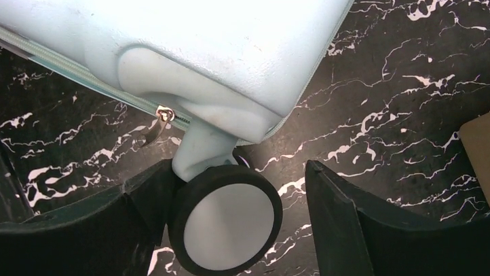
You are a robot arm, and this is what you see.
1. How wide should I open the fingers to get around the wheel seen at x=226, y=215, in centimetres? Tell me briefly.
The breadth of the wheel seen at x=226, y=215 is about 5.4cm.
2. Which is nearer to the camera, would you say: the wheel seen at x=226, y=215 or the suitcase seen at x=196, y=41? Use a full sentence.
Depth-wise, of the wheel seen at x=226, y=215 and the suitcase seen at x=196, y=41, the nearer is the suitcase.
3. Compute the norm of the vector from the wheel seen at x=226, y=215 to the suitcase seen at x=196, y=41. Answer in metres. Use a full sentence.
The estimated distance from the suitcase seen at x=196, y=41 to the wheel seen at x=226, y=215 is 0.077m.
